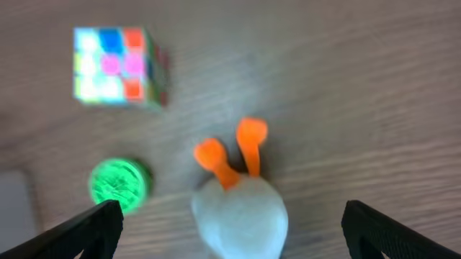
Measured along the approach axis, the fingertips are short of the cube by 11.6 centimeters.
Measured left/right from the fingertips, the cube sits 8.5 centimeters left.
